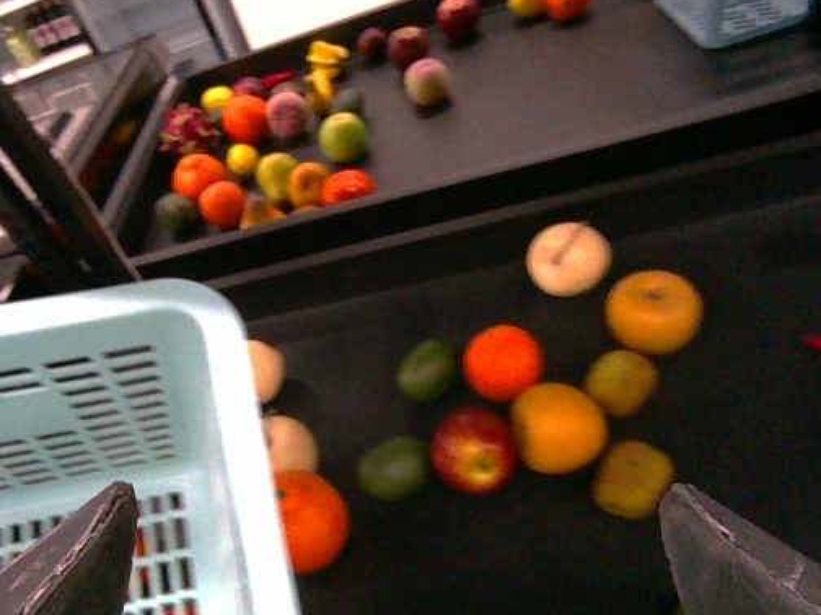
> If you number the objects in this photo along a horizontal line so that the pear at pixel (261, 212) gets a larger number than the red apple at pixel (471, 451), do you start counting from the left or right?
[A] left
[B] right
B
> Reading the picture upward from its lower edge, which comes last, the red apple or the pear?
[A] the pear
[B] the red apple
A
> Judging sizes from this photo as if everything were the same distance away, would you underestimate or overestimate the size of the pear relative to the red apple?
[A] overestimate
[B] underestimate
B
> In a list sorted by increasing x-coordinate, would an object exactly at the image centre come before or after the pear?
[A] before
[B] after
B
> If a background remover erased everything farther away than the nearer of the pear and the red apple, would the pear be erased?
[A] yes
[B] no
A
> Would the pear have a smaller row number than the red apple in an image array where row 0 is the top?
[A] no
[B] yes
B
